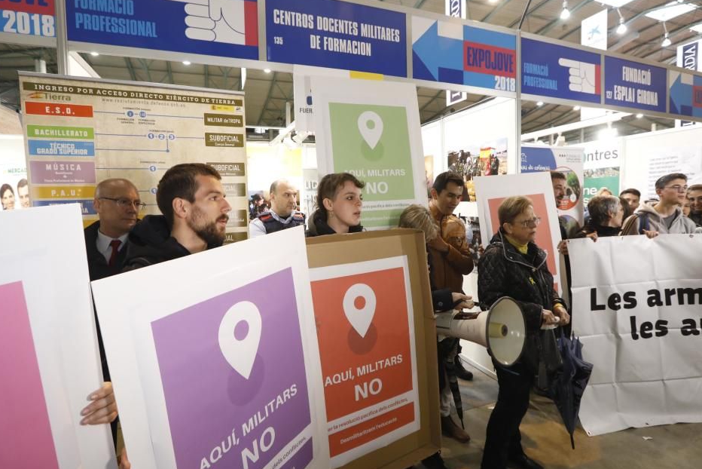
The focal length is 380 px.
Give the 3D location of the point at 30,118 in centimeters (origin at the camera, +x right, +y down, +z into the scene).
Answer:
(-152, -55, 182)

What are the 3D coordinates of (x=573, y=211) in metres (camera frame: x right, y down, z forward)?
(2.60, -0.27, 4.42)

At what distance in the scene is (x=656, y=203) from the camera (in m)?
3.95

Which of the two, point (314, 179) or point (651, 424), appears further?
point (314, 179)

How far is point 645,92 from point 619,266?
296 cm

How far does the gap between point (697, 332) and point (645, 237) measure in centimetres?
81

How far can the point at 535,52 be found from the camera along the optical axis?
11.5 ft

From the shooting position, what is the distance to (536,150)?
4556 millimetres

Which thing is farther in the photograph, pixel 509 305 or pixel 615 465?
pixel 615 465

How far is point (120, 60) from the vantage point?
1011cm

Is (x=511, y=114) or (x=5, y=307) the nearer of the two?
(x=5, y=307)

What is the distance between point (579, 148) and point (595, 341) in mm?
3002

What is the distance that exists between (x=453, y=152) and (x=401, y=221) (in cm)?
347

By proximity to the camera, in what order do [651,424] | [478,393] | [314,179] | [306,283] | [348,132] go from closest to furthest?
[306,283], [348,132], [651,424], [478,393], [314,179]

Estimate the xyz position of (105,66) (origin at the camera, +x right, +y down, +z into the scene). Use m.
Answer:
(-6.75, -4.62, 10.52)

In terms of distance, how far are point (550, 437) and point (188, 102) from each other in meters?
3.23

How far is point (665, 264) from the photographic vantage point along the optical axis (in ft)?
8.99

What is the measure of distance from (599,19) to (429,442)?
6.32 meters

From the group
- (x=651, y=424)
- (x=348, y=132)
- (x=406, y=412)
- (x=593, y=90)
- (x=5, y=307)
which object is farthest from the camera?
(x=593, y=90)

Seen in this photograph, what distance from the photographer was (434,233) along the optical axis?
2.36m

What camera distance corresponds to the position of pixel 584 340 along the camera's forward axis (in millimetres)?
2644

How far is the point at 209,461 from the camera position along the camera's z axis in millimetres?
658

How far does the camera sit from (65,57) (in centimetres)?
202
